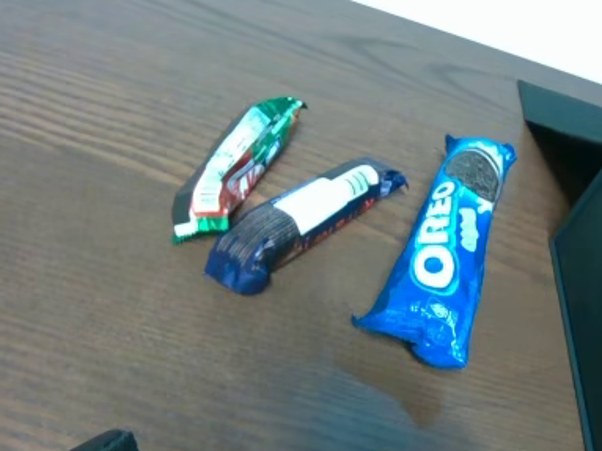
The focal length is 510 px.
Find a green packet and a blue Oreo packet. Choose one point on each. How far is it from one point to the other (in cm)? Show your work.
Green packet: pixel (216, 190), depth ≈ 26.8 cm
Blue Oreo packet: pixel (422, 313), depth ≈ 24.8 cm
Gap across the image ≈ 12.4 cm
Depth gap = 26.8 − 24.8 = 2.0 cm
Total distance = √(gap across the image² + depth gap²) = √(12.4² + 2.0²) = 12.6 cm
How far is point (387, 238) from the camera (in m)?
0.322
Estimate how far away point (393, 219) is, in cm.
33.4
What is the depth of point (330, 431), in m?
0.231
